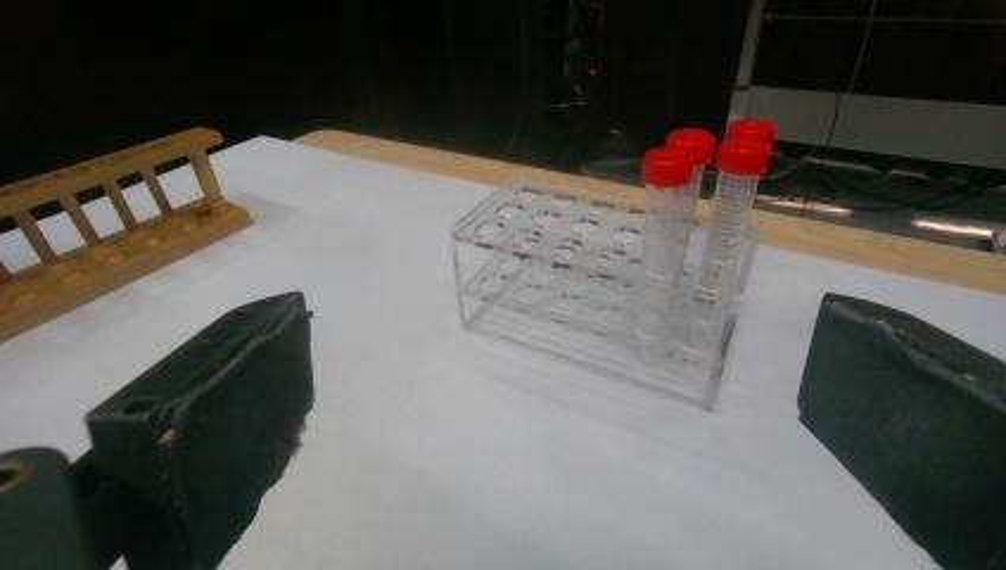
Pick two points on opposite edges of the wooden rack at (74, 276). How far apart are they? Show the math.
Actual size ≈ 9.1 cm
Opposite edges: (77, 164), (130, 281)
Size in pixels = √((130 - 77)² + (281 - 164)²) = 128 px
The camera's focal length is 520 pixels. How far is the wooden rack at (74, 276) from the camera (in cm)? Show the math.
Distance from the camera = focal length · actual size / size in pixels = 520 · 9.1 / 128 = 37.0 cm
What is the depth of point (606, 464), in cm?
24.4
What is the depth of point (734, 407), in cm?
26.6
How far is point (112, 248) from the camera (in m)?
0.418
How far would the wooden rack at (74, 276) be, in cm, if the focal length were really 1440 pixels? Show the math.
Distance from the camera = focal length · actual size / size in pixels = 1440 · 9.1 / 128 = 102.4 cm
